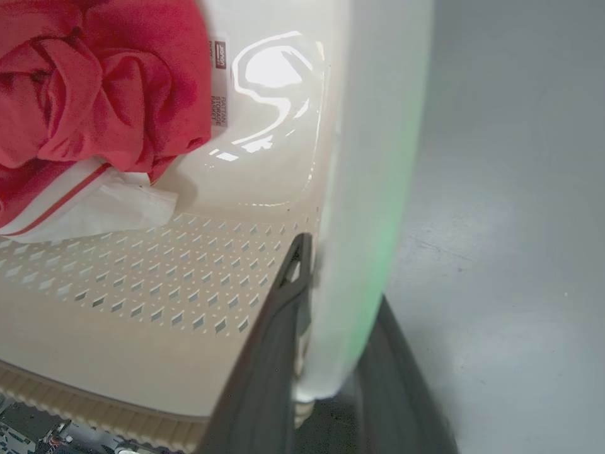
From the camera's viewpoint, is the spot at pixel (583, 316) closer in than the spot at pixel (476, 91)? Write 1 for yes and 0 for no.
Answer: 0
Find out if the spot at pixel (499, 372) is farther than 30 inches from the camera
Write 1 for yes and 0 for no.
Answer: 0
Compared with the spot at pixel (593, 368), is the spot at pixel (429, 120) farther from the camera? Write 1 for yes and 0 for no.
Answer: 0
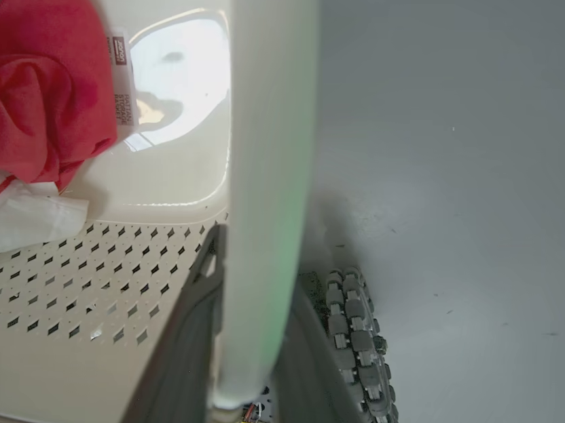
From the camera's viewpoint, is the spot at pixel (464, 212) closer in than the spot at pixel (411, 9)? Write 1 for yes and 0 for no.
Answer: 0
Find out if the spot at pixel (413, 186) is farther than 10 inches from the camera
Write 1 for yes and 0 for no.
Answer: 1
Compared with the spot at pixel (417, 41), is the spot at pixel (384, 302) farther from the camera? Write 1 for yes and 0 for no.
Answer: 1
